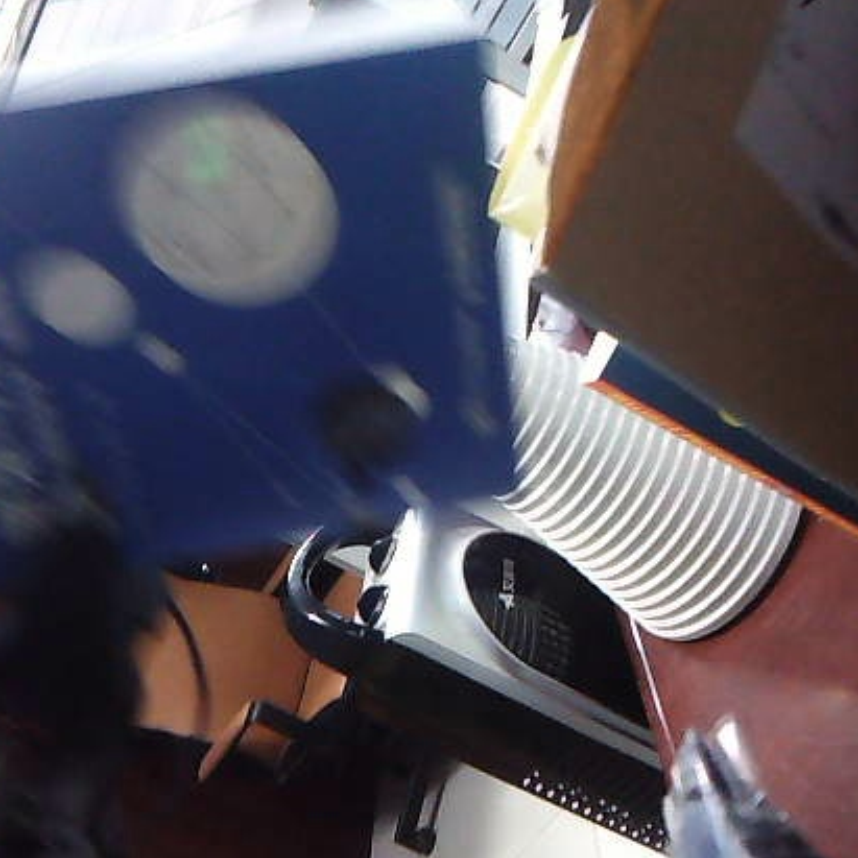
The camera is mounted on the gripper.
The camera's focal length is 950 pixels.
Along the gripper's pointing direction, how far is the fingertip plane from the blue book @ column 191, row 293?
Around 19.5 cm
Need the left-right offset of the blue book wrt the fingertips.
Left by 5.0 cm
